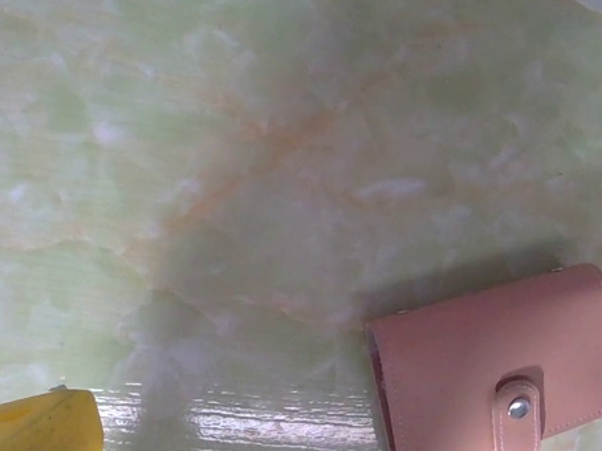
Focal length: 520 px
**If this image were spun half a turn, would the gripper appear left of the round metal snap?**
no

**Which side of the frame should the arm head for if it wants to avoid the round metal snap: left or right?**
left

